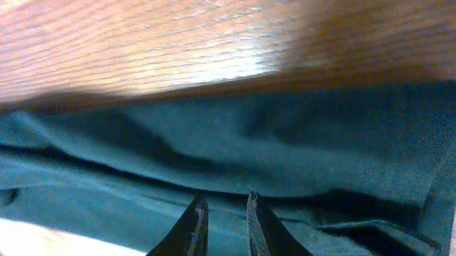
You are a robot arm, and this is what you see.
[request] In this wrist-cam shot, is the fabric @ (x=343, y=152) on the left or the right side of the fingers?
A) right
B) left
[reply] A
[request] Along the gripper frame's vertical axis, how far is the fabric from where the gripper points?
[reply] Up 14 mm.
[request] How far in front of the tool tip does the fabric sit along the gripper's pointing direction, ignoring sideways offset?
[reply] 24 mm.
